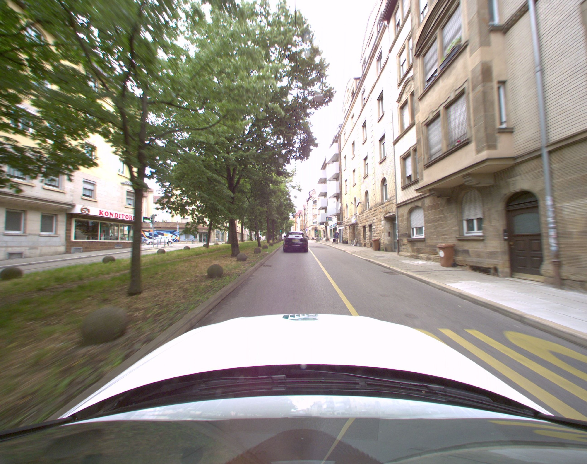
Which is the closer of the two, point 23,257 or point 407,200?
point 407,200

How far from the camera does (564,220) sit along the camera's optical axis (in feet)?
17.4

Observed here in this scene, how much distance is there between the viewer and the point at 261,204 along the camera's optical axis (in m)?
15.3

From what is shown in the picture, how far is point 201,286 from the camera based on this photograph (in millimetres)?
5575

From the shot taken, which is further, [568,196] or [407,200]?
[407,200]

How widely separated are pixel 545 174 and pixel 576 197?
854 millimetres

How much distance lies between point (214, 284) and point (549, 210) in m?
8.86

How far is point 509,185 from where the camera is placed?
262 inches

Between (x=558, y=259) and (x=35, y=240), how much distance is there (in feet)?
88.1

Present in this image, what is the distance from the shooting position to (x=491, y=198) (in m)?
7.31

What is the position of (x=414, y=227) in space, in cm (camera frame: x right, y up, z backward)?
(661, 17, -1248)

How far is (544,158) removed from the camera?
564 cm

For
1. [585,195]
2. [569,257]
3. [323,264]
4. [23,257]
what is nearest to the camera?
[585,195]

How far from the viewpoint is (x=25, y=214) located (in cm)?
1505

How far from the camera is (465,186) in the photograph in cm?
833

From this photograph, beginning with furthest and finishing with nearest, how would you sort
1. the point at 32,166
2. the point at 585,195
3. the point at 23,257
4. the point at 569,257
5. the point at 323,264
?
the point at 23,257 > the point at 323,264 > the point at 32,166 > the point at 569,257 > the point at 585,195

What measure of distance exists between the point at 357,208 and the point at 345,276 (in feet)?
57.0

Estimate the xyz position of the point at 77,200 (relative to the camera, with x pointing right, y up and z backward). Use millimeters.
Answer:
(-18524, 2535, -18496)

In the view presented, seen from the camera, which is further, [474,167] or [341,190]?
[341,190]

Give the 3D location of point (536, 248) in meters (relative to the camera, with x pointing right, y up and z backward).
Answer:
(6.67, -0.50, -6.13)

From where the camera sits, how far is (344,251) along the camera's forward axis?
19.0 metres

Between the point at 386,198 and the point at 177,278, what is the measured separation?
15529 millimetres

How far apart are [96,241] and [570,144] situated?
28954 millimetres
